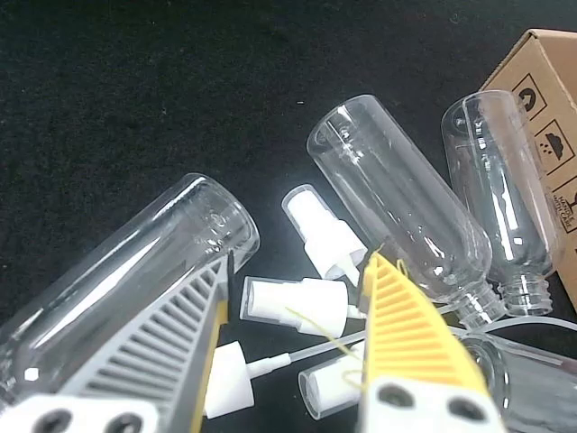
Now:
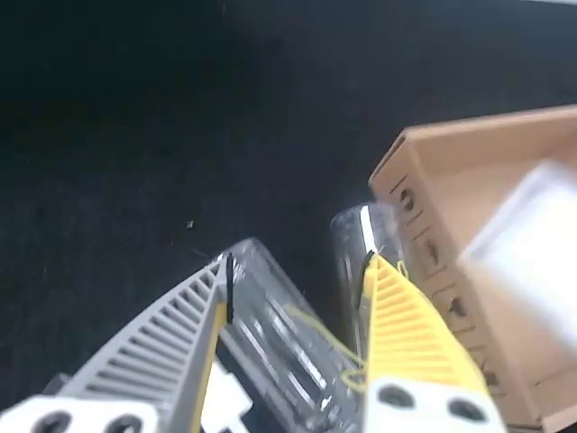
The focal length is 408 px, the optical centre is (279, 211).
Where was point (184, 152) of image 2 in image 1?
[293, 45]
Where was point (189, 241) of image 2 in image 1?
[297, 118]
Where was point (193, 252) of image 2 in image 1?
[300, 127]
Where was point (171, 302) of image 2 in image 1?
on the gripper
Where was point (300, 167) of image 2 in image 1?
[404, 75]
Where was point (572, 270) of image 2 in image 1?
out of view
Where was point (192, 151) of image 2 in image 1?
[301, 46]
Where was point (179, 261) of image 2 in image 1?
[287, 132]
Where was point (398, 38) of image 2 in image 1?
out of view
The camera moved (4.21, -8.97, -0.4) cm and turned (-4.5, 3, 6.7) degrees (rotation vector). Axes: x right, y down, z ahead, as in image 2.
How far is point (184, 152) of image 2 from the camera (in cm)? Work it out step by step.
In image 1: (293, 45)
Lens distortion: small
Without the rotation = (293, 45) rotated by (4.5, -3, -6.7) degrees = (250, 7)
Parallax in y = 7 - 152 = -145 px
Pixels from centre = 7 - 211 = -204 px
Depth = (focal length · move down - pixels from centre · move ahead) / parallax = (408 · (-8.97) - (-204) · (-0.4)) / (-145) = (-3659.76 - 81.6) / (-145) = -3741.36 / (-145) = 25.8 cm
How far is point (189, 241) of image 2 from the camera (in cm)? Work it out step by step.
In image 1: (297, 118)
Lens distortion: small
Without the rotation = (297, 118) rotated by (4.5, -3, -6.7) degrees = (263, 83)
Parallax in y = 83 - 241 = -158 px
Pixels from centre = 83 - 211 = -128 px
Depth = (focal length · move down - pixels from centre · move ahead) / parallax = (408 · (-8.97) - (-128) · (-0.4)) / (-158) = (-3659.76 - 51.2) / (-158) = -3710.96 / (-158) = 23.5 cm
